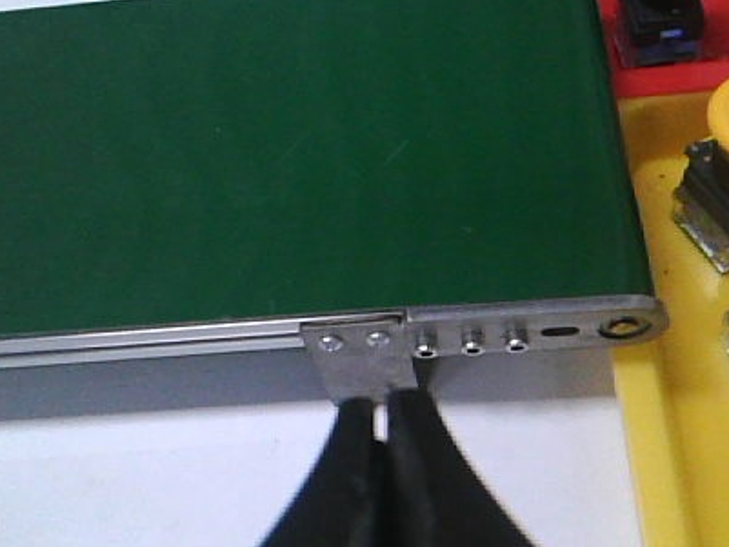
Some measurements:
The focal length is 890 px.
dist point (162, 515) to point (628, 402) (cm) = 17.1
range offset point (162, 515) behind point (240, 322) (cm) = 4.8
point (166, 231) depth (from camera) (cm) = 30.6
